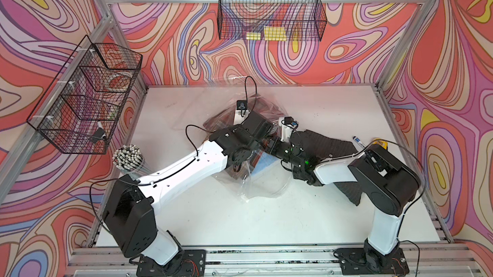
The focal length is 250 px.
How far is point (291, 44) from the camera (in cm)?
110.8
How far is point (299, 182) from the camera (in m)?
0.90
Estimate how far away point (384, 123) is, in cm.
109.6
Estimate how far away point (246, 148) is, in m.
0.57
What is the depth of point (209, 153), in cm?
52.4
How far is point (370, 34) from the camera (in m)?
1.07
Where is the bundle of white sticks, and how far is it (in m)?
(126, 157), 0.773 m
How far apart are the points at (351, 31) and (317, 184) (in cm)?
68.6
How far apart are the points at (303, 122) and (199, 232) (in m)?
0.59
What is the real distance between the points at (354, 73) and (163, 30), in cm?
91.6
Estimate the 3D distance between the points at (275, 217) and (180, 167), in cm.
48.9
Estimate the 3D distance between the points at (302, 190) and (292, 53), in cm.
60.3
